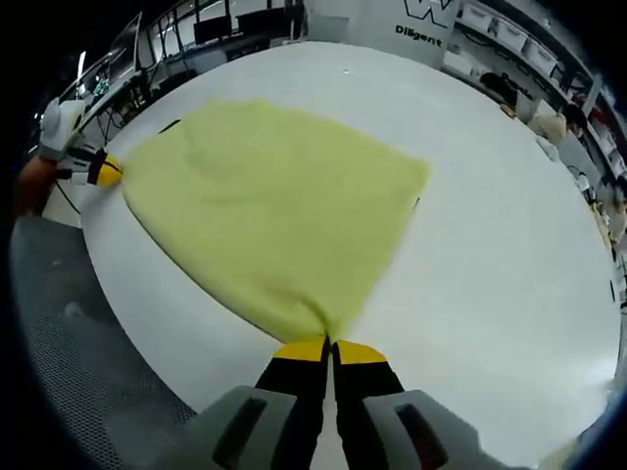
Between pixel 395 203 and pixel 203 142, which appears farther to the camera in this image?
pixel 203 142

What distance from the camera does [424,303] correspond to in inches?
5.26

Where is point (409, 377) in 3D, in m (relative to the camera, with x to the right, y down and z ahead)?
(0.056, 0.088, 0.110)

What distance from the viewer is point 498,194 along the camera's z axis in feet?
0.64

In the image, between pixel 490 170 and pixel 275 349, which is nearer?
pixel 275 349

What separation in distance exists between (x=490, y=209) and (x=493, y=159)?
14.5 cm

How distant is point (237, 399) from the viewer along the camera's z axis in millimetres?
50

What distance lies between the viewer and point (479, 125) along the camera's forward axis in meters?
0.30

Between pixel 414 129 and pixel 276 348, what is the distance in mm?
300

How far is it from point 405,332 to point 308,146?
186 millimetres

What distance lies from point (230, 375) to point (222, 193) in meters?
0.15

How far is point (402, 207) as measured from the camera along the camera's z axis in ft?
0.54

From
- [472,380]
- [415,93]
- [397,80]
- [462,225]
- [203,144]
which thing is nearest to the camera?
[472,380]

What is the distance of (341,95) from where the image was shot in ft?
0.90

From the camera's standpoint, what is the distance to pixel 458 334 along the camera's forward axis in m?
0.12

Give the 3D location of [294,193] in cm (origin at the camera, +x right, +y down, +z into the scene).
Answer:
(-2.6, -4.3, 16.5)

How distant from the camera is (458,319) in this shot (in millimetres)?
128

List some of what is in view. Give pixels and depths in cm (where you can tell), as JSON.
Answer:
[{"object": "grey perforated floor", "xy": [69, 361]}, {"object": "garment", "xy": [280, 207], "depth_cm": 15.9}]
